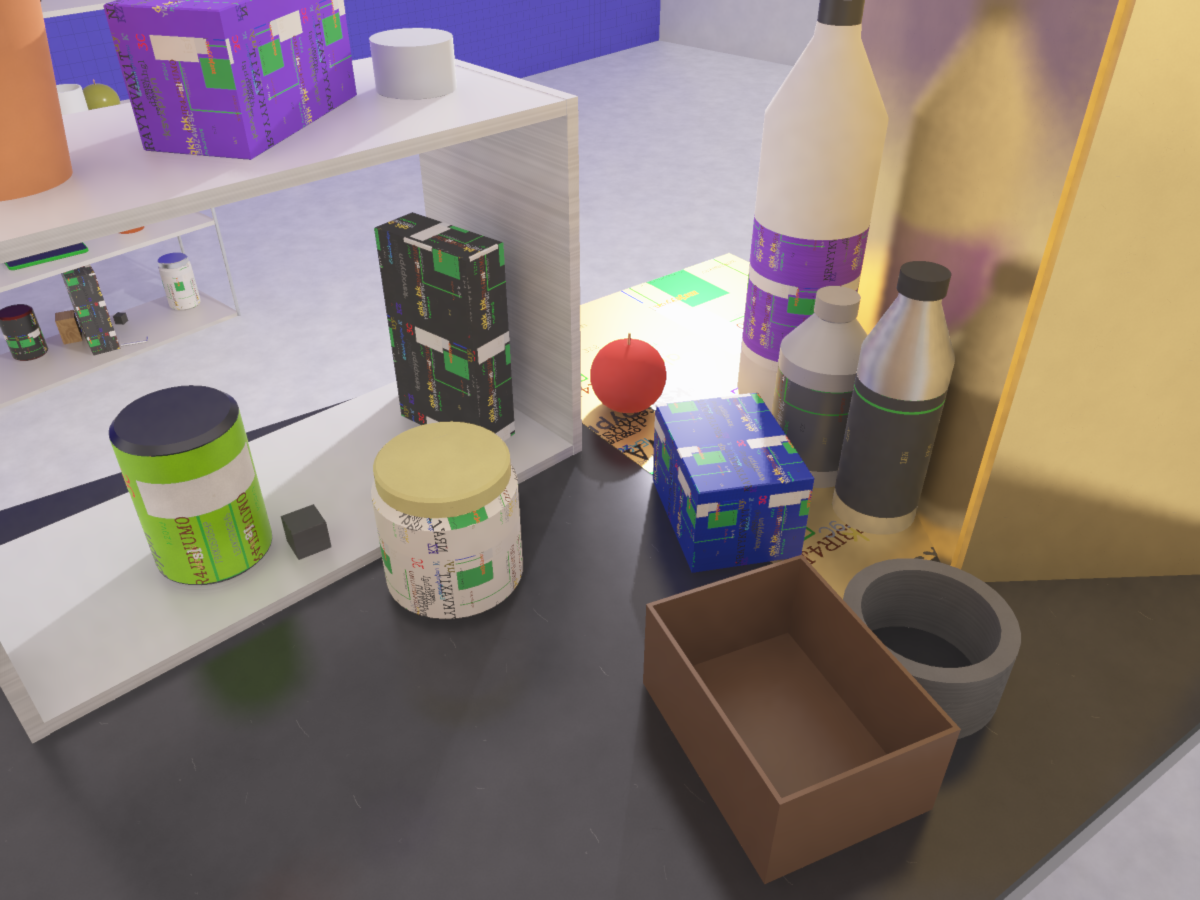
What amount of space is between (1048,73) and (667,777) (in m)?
0.415

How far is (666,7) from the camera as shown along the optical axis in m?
4.663

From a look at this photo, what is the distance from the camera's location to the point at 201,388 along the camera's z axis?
58.7cm

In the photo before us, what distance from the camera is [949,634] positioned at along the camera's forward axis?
22.50 inches

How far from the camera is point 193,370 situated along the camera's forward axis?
6.910 feet

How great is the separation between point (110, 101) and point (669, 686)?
201.0cm

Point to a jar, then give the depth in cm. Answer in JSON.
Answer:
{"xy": [448, 519], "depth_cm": 54.1}

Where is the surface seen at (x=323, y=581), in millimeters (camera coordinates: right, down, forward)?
(-180, 86, 609)

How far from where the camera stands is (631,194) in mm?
3004

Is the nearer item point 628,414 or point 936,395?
point 936,395

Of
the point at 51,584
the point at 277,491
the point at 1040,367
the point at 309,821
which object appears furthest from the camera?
the point at 277,491

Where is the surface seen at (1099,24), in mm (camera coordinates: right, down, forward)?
(232, -197, 433)

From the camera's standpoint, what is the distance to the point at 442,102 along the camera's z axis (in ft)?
1.871

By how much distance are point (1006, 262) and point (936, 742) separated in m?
0.269

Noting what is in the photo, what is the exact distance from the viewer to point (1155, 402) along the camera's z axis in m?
0.539

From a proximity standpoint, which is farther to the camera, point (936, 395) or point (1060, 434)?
point (936, 395)

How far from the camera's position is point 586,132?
353.0 centimetres

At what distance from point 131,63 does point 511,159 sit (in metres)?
0.245
